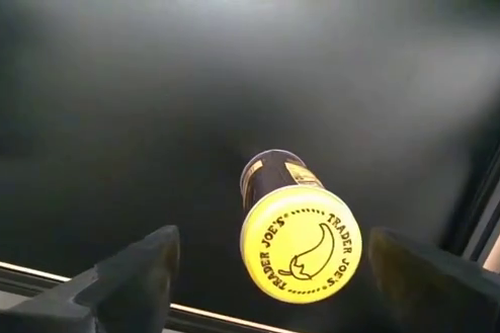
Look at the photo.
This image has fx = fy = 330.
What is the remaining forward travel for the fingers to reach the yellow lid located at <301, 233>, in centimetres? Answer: 2 centimetres
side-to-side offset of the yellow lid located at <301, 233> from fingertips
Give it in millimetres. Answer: Right: 12 millimetres
